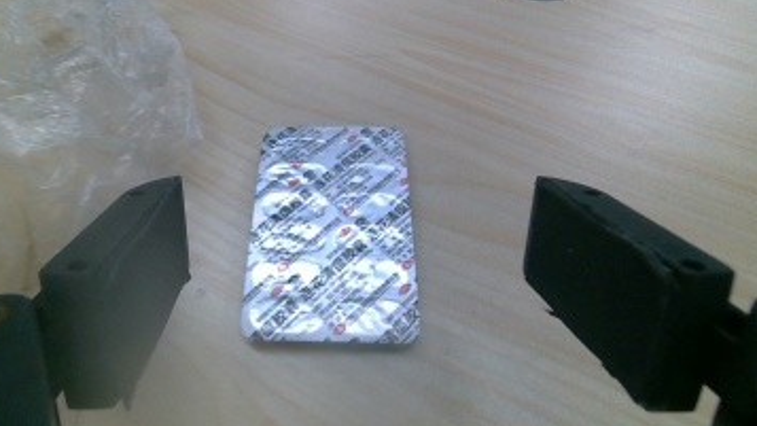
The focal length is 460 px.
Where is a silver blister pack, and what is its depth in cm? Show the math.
Pixel: (329, 278)
Edges: (251, 235), (412, 235)
Apparent span = 412 - 251 = 161 px
Physical span ~ 5.7 cm
Depth = focal length * physical span / apparent span = 460 * 5.7 / 161 = 16.3 cm
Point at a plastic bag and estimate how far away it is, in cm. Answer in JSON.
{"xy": [32, 115], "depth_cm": 14.4}
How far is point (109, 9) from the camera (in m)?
0.211
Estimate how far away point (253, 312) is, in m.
0.151
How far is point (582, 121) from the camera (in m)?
0.196
